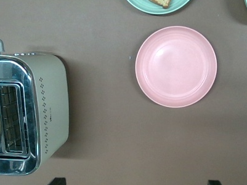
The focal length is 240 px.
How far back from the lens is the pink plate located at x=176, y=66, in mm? The pink plate located at x=176, y=66 is at a depth of 598 mm.
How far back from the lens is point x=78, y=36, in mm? Point x=78, y=36 is at a depth of 629 mm.
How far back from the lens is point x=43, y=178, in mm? Point x=43, y=178 is at a depth of 720 mm.
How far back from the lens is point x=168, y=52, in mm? Point x=168, y=52 is at a depth of 595 mm.
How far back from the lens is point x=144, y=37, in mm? Point x=144, y=37 is at a depth of 602 mm.
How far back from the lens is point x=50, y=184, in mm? Point x=50, y=184 is at a depth of 142 mm.
